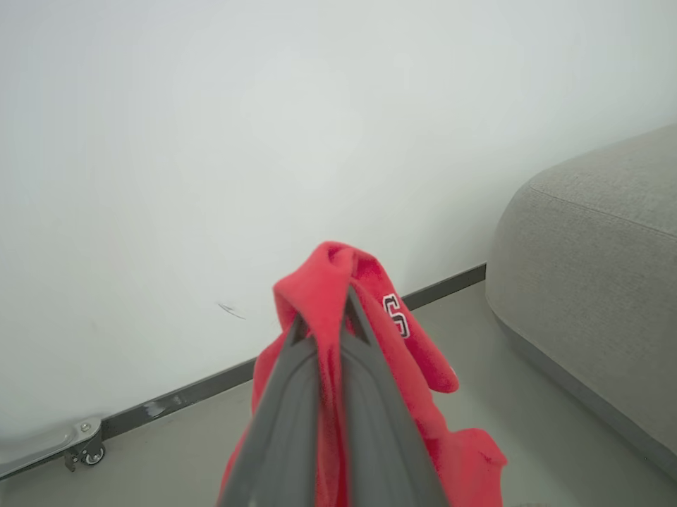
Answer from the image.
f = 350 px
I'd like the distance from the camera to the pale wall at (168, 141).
482 mm
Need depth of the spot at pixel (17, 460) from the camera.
538 mm
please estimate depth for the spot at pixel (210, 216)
549 mm
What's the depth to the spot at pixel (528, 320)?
509 mm
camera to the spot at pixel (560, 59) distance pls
656 mm
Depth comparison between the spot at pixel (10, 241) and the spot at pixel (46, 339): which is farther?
the spot at pixel (46, 339)
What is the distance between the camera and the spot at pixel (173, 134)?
480 mm
